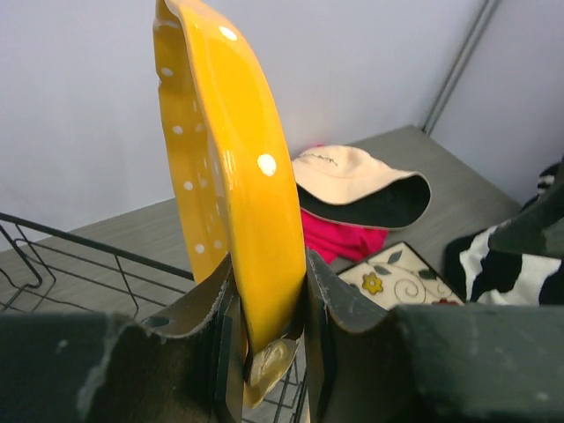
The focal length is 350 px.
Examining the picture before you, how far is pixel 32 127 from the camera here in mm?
433

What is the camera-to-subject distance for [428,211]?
709mm

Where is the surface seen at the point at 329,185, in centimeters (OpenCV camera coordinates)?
(8.8, -5.3, 66.0)

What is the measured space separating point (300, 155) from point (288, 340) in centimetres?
63.7

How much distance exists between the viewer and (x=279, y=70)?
22.92 inches

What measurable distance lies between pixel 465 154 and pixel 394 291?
1.827ft

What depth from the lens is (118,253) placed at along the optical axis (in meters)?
0.37

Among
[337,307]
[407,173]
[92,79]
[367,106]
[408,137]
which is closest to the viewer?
[337,307]

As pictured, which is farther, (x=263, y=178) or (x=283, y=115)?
(x=283, y=115)

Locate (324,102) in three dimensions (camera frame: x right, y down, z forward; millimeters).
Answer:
(84, -223, 694)

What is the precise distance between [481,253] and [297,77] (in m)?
0.44

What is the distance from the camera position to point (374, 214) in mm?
645

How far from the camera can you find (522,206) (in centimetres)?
76.8

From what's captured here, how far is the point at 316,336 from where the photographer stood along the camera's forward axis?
3.22 inches

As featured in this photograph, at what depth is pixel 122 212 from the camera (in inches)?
23.76

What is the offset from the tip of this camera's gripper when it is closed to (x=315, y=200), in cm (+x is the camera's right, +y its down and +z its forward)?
(6.3, -4.2, 49.8)

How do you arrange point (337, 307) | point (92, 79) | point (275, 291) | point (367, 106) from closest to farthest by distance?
point (337, 307), point (275, 291), point (92, 79), point (367, 106)

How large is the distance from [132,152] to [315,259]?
1.613ft

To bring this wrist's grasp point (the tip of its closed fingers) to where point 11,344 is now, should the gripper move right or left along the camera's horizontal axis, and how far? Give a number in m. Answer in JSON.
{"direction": "left", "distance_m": 0.022}

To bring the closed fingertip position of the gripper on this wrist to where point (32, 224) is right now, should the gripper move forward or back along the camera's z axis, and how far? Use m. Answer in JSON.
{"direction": "forward", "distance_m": 0.237}

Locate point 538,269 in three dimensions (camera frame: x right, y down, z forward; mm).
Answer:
(388, 85, 519)

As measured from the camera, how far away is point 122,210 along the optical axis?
599 millimetres

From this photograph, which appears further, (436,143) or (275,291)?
(436,143)

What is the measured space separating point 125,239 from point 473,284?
579mm

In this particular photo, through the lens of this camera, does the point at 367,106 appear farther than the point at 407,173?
Yes

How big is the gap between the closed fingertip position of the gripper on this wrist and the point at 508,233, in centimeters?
24.9

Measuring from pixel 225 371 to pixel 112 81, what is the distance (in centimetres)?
47.5
